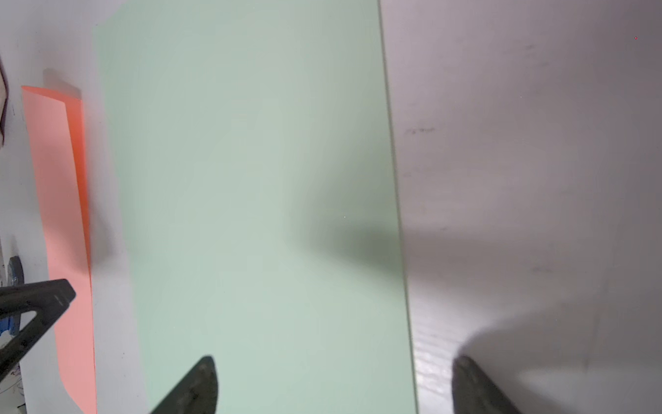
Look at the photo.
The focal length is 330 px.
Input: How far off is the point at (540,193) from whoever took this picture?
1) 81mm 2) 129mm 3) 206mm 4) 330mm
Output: 1
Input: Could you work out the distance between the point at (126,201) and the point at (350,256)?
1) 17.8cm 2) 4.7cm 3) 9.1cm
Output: 1
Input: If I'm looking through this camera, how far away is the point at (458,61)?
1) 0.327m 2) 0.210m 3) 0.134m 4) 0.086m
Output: 4
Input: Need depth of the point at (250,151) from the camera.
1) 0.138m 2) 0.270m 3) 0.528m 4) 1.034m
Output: 1
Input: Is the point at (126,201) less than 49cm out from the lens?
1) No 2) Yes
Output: 2
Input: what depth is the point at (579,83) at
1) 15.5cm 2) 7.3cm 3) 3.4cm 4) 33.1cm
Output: 2
